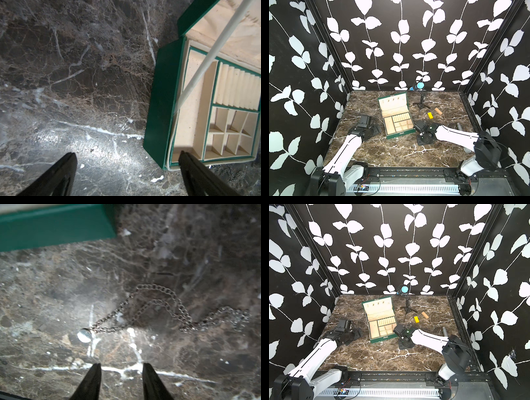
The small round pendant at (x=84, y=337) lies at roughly 137 mm from the camera.
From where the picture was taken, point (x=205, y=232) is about 111 mm away.
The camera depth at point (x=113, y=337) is 138 mm.
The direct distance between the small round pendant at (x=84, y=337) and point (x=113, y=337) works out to 38 mm.
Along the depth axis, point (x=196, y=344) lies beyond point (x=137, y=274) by 21 mm.
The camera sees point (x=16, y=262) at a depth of 114 mm.
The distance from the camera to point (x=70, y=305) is 127 mm.
